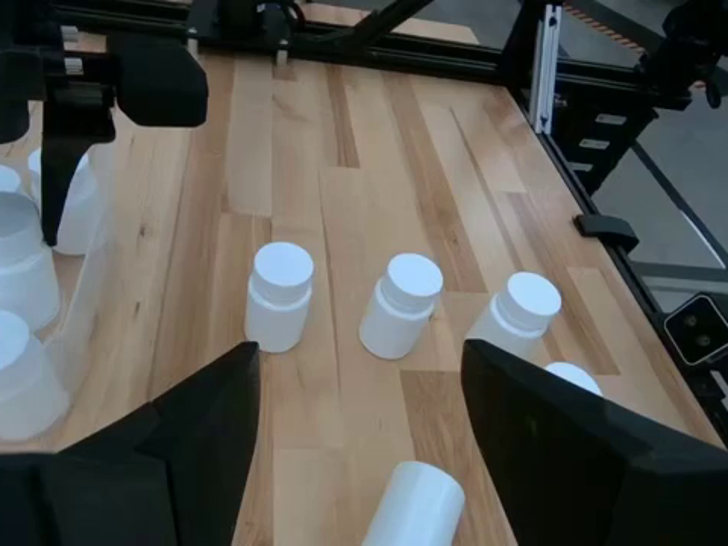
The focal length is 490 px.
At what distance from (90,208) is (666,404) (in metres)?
0.436

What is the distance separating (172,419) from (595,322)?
1.362ft

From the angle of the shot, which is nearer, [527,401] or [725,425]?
[527,401]

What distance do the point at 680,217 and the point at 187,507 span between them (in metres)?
2.533

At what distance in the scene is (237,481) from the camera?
8.4 centimetres

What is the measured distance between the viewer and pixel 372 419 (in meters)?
0.313

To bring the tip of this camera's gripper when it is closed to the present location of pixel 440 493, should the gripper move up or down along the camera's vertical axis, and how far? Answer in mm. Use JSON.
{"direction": "down", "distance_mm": 92}

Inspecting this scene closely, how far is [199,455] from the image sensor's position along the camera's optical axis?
6.6cm

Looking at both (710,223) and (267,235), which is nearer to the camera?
(267,235)

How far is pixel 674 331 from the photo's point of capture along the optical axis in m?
0.410

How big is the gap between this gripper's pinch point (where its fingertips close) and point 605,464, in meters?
0.055

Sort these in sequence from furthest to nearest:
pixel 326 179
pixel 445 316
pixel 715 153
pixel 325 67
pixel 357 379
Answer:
1. pixel 715 153
2. pixel 325 67
3. pixel 326 179
4. pixel 445 316
5. pixel 357 379

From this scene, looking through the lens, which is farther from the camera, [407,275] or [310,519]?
[407,275]

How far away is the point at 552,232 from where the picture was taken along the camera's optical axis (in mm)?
489

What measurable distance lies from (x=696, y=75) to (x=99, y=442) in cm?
85.9

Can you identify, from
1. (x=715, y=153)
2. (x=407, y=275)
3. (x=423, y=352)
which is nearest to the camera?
(x=407, y=275)

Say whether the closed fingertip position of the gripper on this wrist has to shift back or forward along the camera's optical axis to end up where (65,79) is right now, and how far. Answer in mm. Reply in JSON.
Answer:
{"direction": "forward", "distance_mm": 89}

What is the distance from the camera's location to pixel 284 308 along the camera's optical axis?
0.293 m

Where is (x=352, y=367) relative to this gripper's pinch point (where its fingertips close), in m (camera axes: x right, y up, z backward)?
(-0.009, -0.045, -0.226)

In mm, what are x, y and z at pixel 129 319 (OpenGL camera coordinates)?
(-158, -31, -318)

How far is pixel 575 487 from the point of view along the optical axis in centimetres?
6.9

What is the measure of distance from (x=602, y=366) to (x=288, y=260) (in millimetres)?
259

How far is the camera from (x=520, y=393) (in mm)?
82

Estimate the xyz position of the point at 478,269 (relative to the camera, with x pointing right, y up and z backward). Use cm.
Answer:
(9.7, 0.3, -43.0)

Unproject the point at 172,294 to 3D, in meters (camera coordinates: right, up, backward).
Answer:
(-0.137, -0.016, -0.339)

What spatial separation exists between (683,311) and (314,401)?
11.83 inches

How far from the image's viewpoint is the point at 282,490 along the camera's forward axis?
10.64 inches
